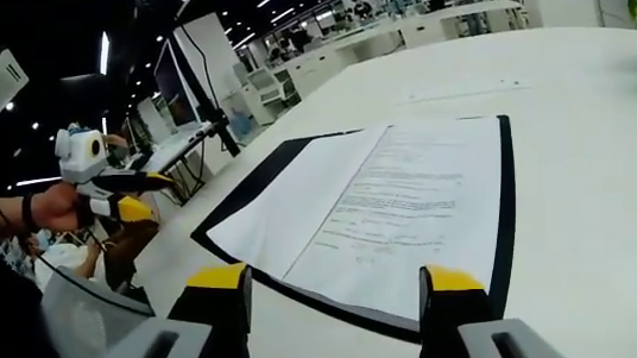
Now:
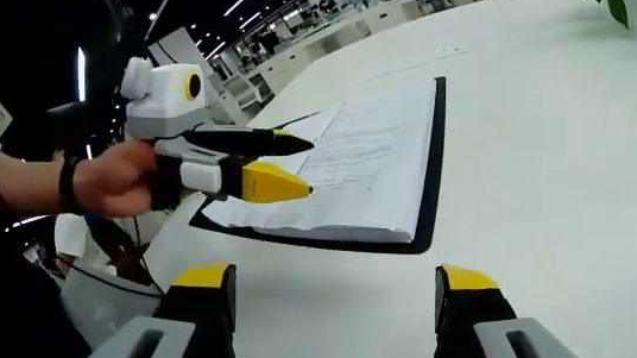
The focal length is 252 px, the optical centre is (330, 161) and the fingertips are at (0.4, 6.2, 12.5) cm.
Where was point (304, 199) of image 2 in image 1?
[339, 255]
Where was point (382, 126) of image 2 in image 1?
[440, 170]
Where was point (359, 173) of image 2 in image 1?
[414, 234]
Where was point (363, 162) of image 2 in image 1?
[418, 218]
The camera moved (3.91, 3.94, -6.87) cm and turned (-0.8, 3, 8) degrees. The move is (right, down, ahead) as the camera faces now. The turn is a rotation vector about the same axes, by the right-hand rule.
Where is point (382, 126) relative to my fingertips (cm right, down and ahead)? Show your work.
Match in image 1: (440, 170)
Lens distortion: too large to triangulate
Depth ~ 34.2 cm
Right of the camera ~ 7.2 cm
Down from the camera ~ -4.9 cm
From the fingertips = (right, down, depth) - fingertips = (7.2, -4.9, 34.2) - (0.4, 6.2, 12.5) = (6.8, -11.1, 21.7) cm
Is that point where the fingertips would close? no
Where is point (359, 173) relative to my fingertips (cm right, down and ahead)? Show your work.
Match in image 1: (414, 234)
Lens distortion: too large to triangulate
Depth ~ 28.3 cm
Right of the camera = (x - centre x) * depth / focal length = (359 - 330) * 28.3 / 252 = 3.3 cm
Down from the camera = (y - centre y) * depth / focal length = (173 - 161) * 28.3 / 252 = 1.3 cm
From the fingertips = (right, down, depth) - fingertips = (3.3, 1.3, 28.3) - (0.4, 6.2, 12.5) = (2.9, -4.9, 15.8) cm
Is that point where the fingertips would close? no
